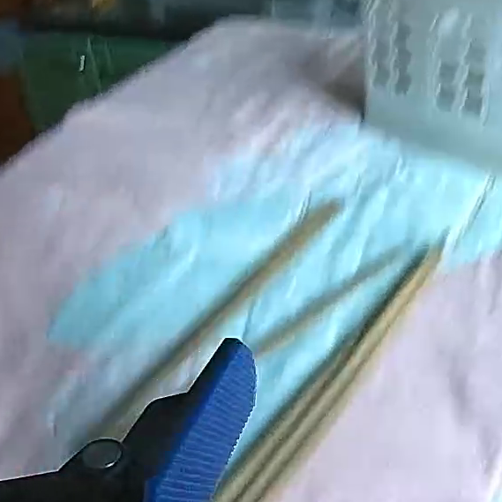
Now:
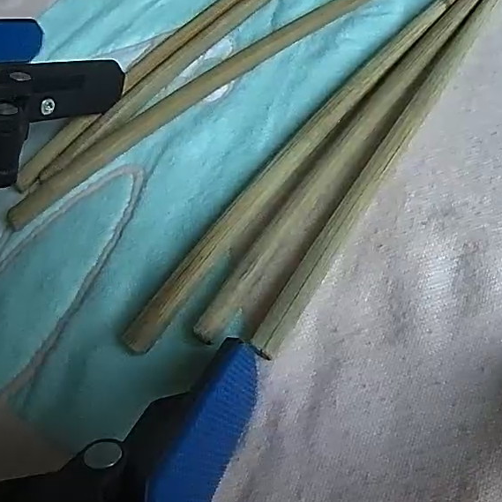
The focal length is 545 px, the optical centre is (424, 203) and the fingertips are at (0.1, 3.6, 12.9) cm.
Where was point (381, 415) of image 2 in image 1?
out of view
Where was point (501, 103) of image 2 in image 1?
[393, 426]
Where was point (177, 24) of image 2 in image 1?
[173, 332]
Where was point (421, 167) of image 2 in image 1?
[331, 473]
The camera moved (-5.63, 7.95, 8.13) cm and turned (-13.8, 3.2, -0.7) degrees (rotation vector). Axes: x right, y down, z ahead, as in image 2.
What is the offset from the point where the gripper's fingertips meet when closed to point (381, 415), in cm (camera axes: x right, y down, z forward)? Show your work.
In image 1: out of view, so can't triangulate
Estimated depth: about 11.6 cm
Right of the camera: about -1.0 cm
Down from the camera: about 4.8 cm
From the fingertips = (right, down, depth) - fingertips = (-1.0, 4.8, 11.6) - (0.1, 3.6, 12.9) = (-1.1, 1.2, -1.3) cm
Would the fingertips close on that exact spot? yes
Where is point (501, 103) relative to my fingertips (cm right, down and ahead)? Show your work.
In image 1: (393, 426)
Lens distortion: too large to triangulate
Estimated depth: about 18.2 cm
Right of the camera = (x - centre x) * depth / focal length = (501 - 424) * 18.2 / 545 = 2.6 cm
Down from the camera = (y - centre y) * depth / focal length = (103 - 203) * 18.2 / 545 = -3.3 cm
From the fingertips = (right, down, depth) - fingertips = (2.6, -3.3, 18.2) - (0.1, 3.6, 12.9) = (2.5, -6.9, 5.3) cm
Would the fingertips close on that exact spot? no
